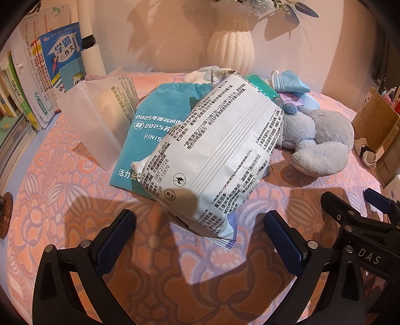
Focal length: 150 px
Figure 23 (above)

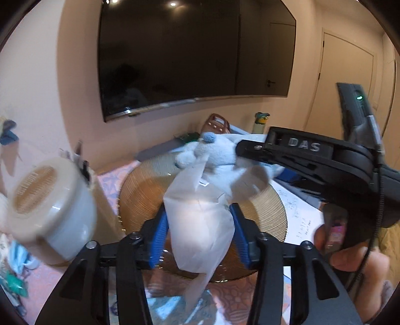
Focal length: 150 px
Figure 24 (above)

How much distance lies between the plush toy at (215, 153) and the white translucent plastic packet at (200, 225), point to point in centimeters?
The estimated distance from the white translucent plastic packet at (200, 225) to the plush toy at (215, 153) is 9.3 cm.
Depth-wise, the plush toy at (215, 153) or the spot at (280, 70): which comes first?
In this photo, of the plush toy at (215, 153) and the spot at (280, 70), the one closer to the camera is the plush toy at (215, 153).
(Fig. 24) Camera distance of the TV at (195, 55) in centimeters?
The depth at the TV at (195, 55) is 28.0 cm.
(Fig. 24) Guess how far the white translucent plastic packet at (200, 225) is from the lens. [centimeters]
Looking through the camera, the white translucent plastic packet at (200, 225) is about 10.3 cm away.
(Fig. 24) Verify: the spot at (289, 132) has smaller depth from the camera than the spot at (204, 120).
Yes
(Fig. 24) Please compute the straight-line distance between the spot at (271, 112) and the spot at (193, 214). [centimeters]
The real-world distance between the spot at (271, 112) and the spot at (193, 214) is approximately 109.0 cm.
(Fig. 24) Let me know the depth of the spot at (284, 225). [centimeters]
The range from the camera to the spot at (284, 225) is 19.7 cm.
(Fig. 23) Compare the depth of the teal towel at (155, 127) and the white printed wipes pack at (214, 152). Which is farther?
Out of the teal towel at (155, 127) and the white printed wipes pack at (214, 152), the one further from the camera is the teal towel.
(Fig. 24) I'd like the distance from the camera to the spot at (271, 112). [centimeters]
The spot at (271, 112) is at a depth of 96.6 cm.
